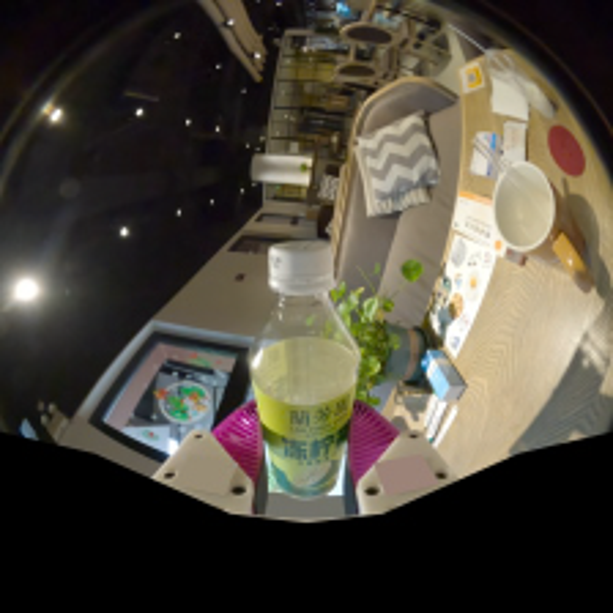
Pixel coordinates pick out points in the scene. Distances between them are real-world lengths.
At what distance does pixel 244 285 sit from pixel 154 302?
107.7 cm

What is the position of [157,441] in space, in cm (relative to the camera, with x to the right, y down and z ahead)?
(-89.1, 80.9, 101.6)

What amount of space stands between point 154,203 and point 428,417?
321.5 cm

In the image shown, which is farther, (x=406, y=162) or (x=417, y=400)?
(x=406, y=162)

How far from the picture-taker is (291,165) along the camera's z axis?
4.369 meters

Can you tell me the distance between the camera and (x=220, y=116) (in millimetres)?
3052

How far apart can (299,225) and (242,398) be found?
14.635ft

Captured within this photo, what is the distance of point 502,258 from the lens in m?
0.275

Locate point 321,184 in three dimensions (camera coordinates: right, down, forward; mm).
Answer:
(223, -1983, 3582)

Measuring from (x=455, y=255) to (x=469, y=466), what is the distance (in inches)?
15.94

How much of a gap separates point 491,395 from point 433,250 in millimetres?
765

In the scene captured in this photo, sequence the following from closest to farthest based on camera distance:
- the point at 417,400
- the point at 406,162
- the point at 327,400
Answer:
the point at 327,400 < the point at 417,400 < the point at 406,162

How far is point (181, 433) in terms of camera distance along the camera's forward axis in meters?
1.136

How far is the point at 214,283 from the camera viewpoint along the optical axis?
2687 millimetres

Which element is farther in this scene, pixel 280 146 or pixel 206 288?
pixel 280 146

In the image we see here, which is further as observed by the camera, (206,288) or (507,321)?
(206,288)

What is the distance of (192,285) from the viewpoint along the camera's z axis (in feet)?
8.465

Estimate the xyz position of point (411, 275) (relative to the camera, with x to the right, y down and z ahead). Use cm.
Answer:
(21.2, -6.2, 45.4)

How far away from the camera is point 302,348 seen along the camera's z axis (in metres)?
0.096

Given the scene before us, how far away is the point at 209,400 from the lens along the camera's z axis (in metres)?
1.423

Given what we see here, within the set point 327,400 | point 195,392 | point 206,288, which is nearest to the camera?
point 327,400

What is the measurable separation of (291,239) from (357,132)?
3.364m

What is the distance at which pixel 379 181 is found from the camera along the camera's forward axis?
40.18 inches
